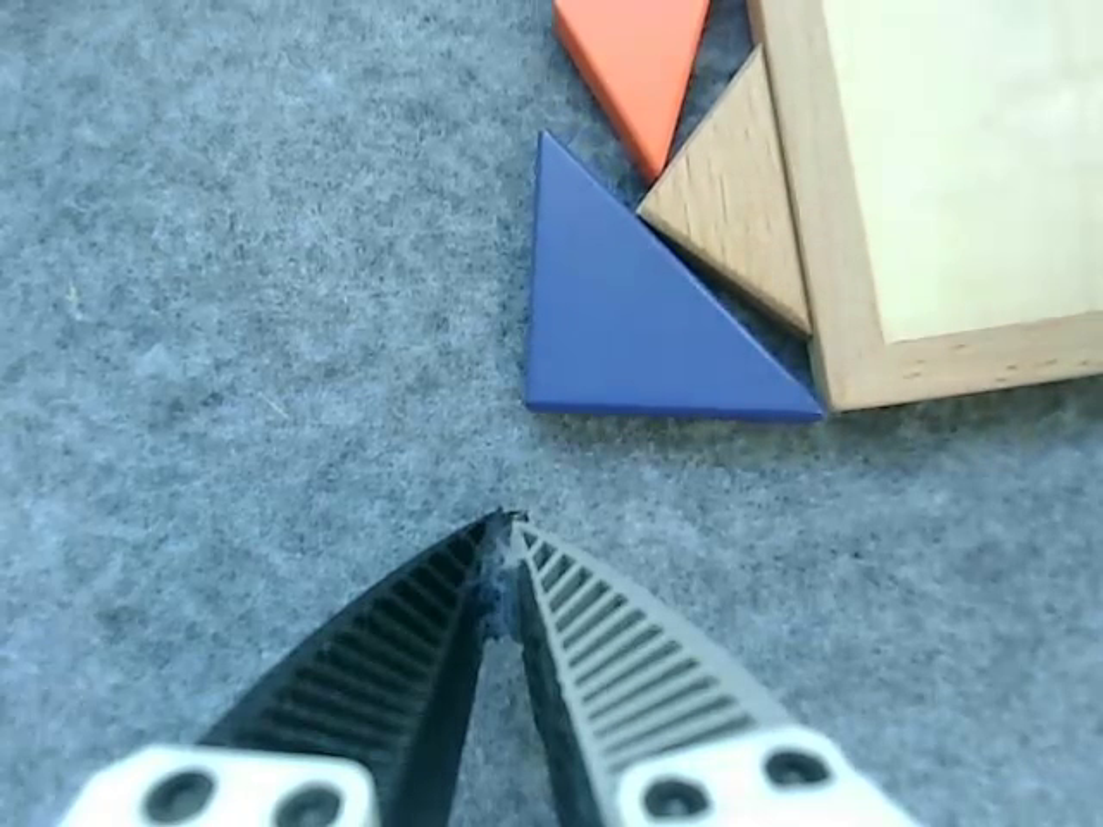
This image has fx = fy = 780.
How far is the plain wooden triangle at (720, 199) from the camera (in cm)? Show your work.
Actual span ≈ 2.3 cm
Endpoints: (640, 214), (786, 188)
Span in the image = √((786 - 640)² + (214 - 188)²) = 148 px
Depth = focal length × actual span / span in the image = 780 × 2.3 / 148 = 12.1 cm
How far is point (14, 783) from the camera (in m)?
0.138
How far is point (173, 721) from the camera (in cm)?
13.5
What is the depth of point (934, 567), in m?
0.124
